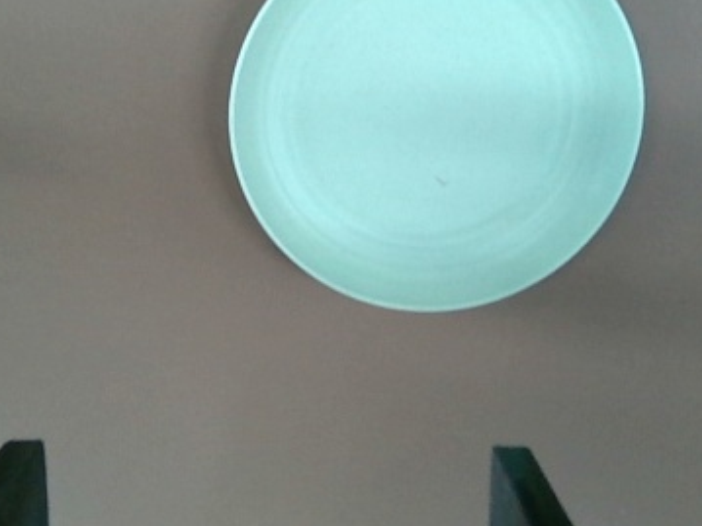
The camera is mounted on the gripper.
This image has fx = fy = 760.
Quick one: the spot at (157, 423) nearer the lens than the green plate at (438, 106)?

nope

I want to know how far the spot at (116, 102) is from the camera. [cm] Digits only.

42.1

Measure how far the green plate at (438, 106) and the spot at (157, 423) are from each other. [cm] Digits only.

27.5

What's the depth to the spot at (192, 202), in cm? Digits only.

44.6

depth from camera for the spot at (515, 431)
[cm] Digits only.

50.9

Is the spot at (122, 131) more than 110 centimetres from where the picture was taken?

nope

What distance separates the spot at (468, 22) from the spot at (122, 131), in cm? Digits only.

20.5

